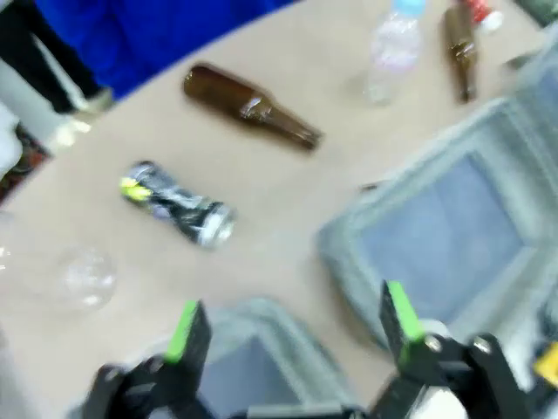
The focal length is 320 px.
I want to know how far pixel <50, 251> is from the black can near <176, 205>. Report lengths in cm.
22.2 centimeters
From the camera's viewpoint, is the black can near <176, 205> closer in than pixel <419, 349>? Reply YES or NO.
NO
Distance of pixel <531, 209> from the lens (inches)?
13.4 inches
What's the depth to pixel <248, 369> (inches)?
12.7 inches
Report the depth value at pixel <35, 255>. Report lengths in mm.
359 millimeters
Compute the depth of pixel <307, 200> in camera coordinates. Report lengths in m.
0.375 meters
